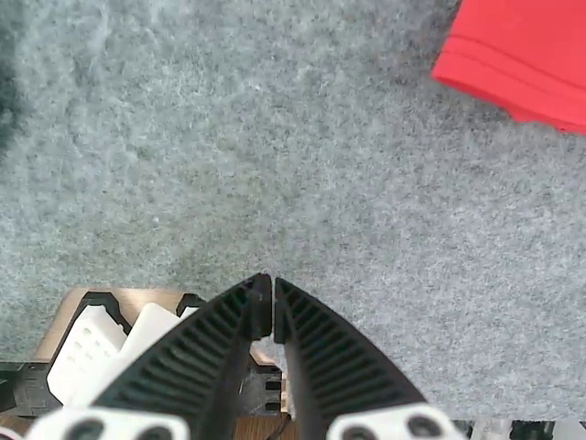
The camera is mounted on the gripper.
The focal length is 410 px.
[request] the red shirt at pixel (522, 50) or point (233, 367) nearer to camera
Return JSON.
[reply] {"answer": "point (233, 367)"}
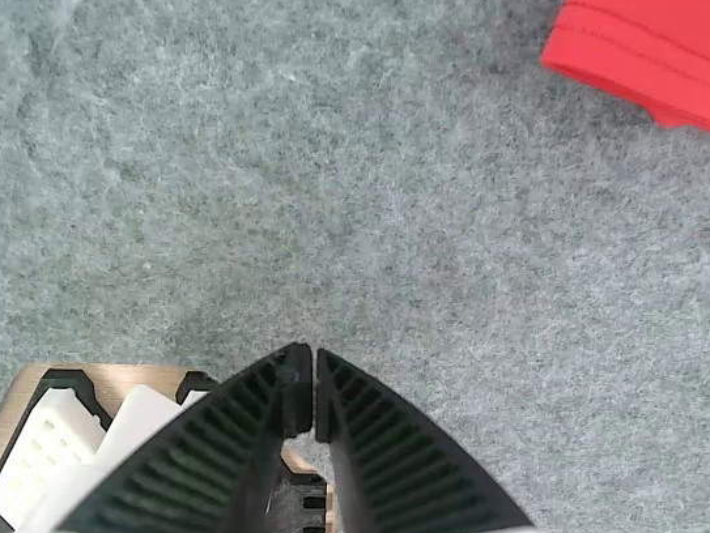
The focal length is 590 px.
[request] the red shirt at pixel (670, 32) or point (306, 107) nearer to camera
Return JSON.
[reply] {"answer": "red shirt at pixel (670, 32)"}
